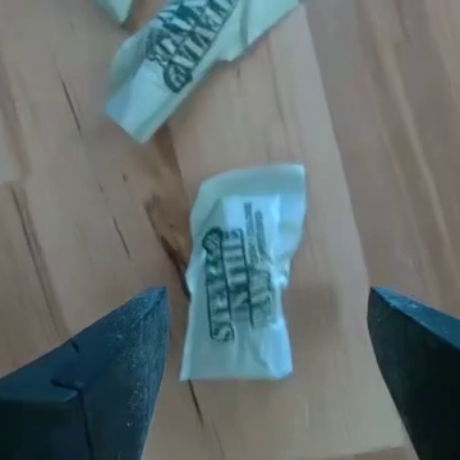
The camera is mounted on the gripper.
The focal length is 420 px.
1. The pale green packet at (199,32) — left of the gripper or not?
yep
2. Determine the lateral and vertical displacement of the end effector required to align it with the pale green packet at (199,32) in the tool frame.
The in-plane displacement from the gripper axis to the pale green packet at (199,32) amounts to 1.9 centimeters to the left and 6.7 centimeters up.
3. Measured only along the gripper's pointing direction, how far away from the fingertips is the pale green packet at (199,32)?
The pale green packet at (199,32) is 2.4 centimeters ahead.
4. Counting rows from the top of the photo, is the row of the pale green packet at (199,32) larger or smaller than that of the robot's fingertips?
The row number is smaller for the pale green packet at (199,32).
